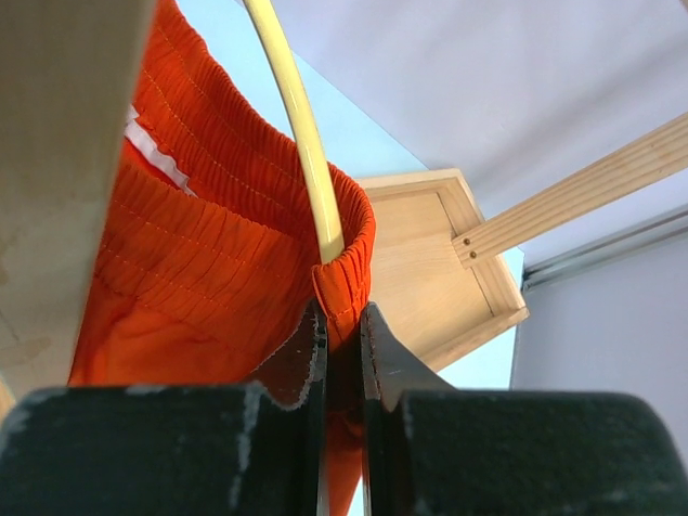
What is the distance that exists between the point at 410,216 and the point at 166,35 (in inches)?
17.07

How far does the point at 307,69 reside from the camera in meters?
0.593

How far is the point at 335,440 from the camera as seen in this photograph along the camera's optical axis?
0.111 meters

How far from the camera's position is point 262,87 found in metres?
0.533

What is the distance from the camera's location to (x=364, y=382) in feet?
0.266

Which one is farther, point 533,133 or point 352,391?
point 533,133

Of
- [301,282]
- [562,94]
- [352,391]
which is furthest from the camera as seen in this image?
[562,94]

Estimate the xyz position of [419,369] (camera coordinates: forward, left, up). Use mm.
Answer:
(86, -16, -23)

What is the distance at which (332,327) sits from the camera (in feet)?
0.390

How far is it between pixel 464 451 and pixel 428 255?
1.858ft

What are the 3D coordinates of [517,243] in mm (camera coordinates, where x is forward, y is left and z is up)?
(553, -228, 19)

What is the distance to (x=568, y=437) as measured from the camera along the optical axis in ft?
0.104

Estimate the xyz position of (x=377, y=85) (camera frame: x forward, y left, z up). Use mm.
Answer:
(596, -47, 244)

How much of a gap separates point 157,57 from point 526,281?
0.704 m

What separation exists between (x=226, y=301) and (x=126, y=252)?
0.172ft

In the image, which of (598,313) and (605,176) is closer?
(605,176)

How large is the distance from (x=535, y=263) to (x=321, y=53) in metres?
0.503

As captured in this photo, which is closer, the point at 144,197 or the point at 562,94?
the point at 144,197

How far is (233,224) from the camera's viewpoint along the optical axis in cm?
18.1

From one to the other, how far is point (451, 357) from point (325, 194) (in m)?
0.402

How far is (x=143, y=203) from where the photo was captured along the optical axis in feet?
0.620

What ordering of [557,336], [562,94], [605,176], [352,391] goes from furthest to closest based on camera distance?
[557,336], [562,94], [605,176], [352,391]

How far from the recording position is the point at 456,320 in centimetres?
57.0
